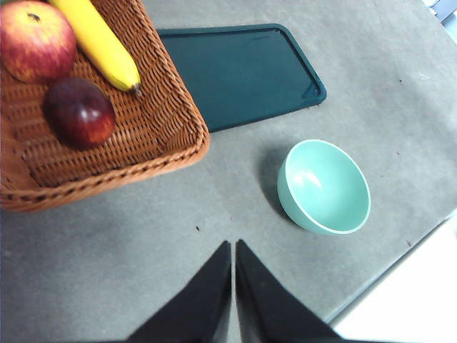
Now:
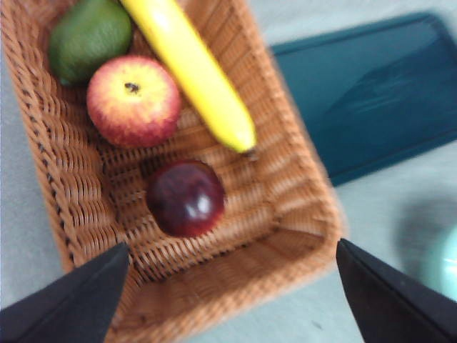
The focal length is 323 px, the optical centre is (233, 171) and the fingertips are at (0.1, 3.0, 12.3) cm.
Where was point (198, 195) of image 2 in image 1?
[90, 102]
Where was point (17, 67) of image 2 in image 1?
out of view
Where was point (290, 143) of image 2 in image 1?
[168, 78]
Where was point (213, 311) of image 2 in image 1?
[100, 178]
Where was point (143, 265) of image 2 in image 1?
[39, 174]
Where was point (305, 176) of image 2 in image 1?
[182, 101]
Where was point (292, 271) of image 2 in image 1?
[170, 160]
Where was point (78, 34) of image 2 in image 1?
out of view
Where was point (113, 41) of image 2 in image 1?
out of view
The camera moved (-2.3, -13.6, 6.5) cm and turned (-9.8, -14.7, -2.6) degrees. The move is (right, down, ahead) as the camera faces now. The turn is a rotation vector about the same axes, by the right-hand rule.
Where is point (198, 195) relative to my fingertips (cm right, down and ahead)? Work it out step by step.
In image 1: (90, 102)
Lens distortion: small
With the camera's turn undone = (90, 102) rotated by (9.8, 14.7, 2.6) degrees = (181, 44)
Shift in y = 44 - 195 = -151 px
Pixels from centre = 44 - 171 = -127 px
Depth = (focal length * move down - pixels from centre * move ahead) / shift = (323 * (-13.6) - (-127) * 6.5) / (-151) = (-4392.8 - (-825.5)) / (-151) = -3567.3 / (-151) = 23.6 cm
Right of the camera = (x - centre x) * depth / focal length = (198 - 233) * 23.6 / 323 = -2.6 cm
Down from the camera = (y - centre y) * depth / focal length = (195 - 171) * 23.6 / 323 = 1.8 cm
From the fingertips = (right, down, depth) - fingertips = (-2.6, 1.8, 23.6) - (0.1, 3.0, 12.3) = (-2.7, -1.2, 11.3) cm
If I closed now, would that point be between the fingertips? no
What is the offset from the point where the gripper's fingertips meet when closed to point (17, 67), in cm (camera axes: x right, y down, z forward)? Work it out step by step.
In image 1: out of view, so can't triangulate
Depth ~ 23.7 cm
Right of the camera = (x - centre x) * depth / focal length = (17 - 233) * 23.7 / 323 = -15.8 cm
Down from the camera = (y - centre y) * depth / focal length = (67 - 171) * 23.7 / 323 = -7.6 cm
From the fingertips = (right, down, depth) - fingertips = (-15.8, -7.6, 23.7) - (0.1, 3.0, 12.3) = (-15.9, -10.6, 11.4) cm
If I closed now, would that point be between the fingertips? no
